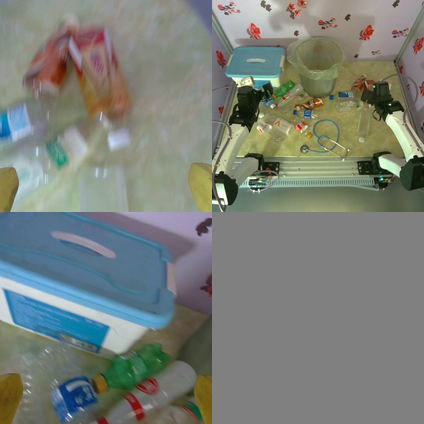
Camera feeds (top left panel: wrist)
farther of the point at 207,42 and the orange bottles near 100,75: the point at 207,42
the point at 154,21 observed depth: 34 cm
straight-line distance the orange bottles near 100,75 to the point at 66,151: 12 cm
spatial distance the point at 119,77 to the point at 154,21: 18 cm
range the point at 207,42 to the point at 23,54: 35 cm
the point at 8,22 → the point at 211,126 length: 44 cm
closer to viewer the point at 8,22 vs the point at 119,77: the point at 119,77
the point at 211,126 depth estimate: 27 cm
